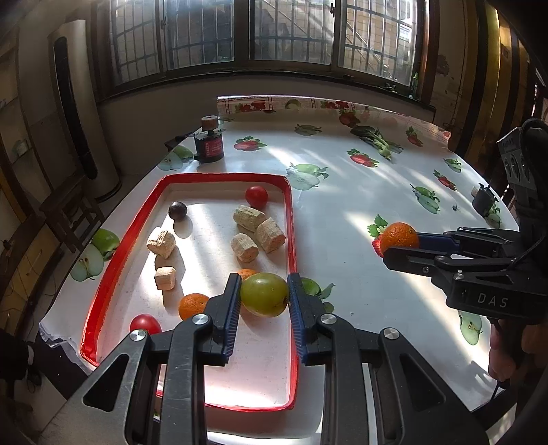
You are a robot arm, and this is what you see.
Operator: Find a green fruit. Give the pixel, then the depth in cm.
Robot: <264, 294>, 10.6 cm
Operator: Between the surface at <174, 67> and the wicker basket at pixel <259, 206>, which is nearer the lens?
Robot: I can't answer that: there isn't a wicker basket in the photo.
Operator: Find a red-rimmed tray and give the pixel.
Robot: <130, 242>
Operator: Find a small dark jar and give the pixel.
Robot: <209, 142>
